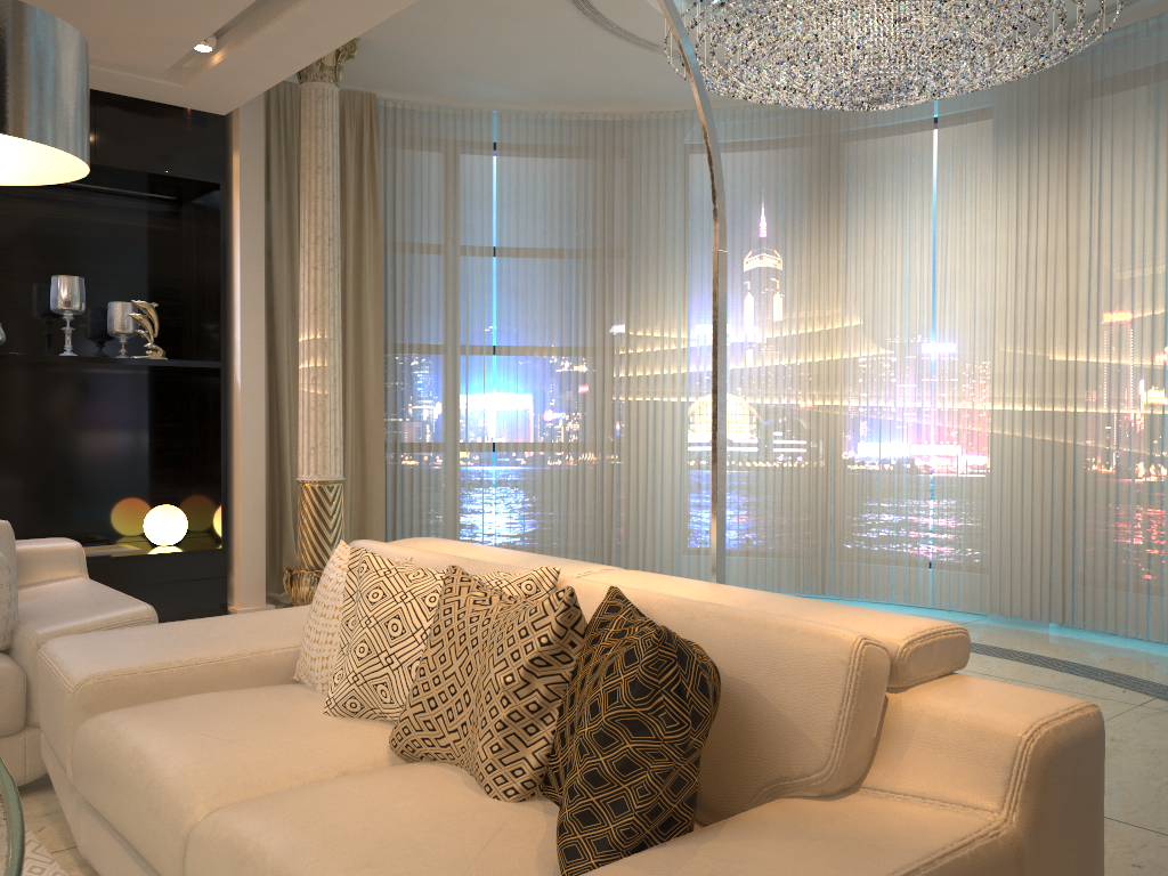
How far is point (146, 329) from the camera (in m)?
5.014
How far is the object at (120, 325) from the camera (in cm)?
523.2
